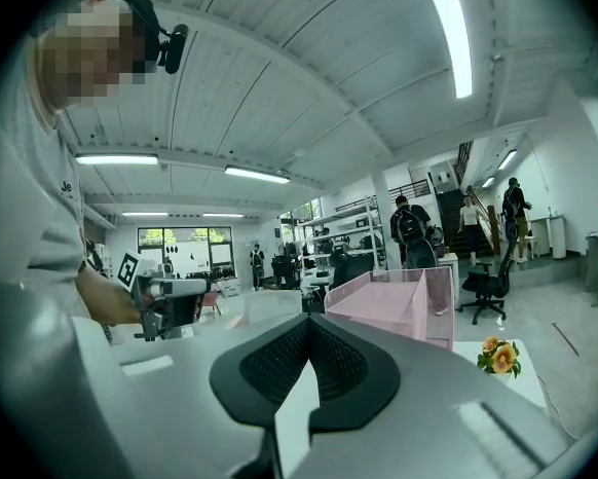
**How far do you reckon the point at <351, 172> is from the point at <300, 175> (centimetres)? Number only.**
120

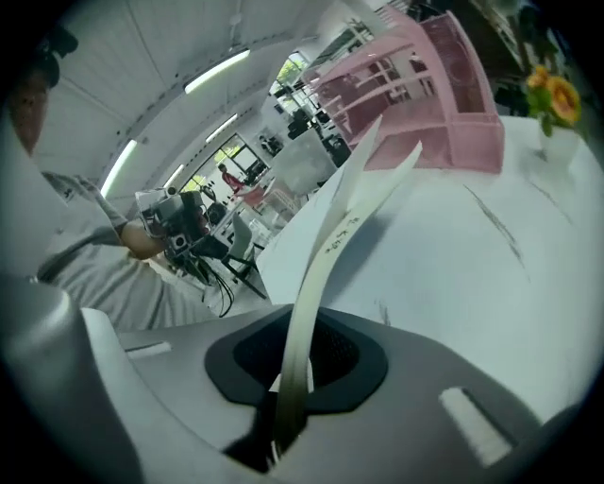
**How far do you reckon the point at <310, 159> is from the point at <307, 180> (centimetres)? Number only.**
16

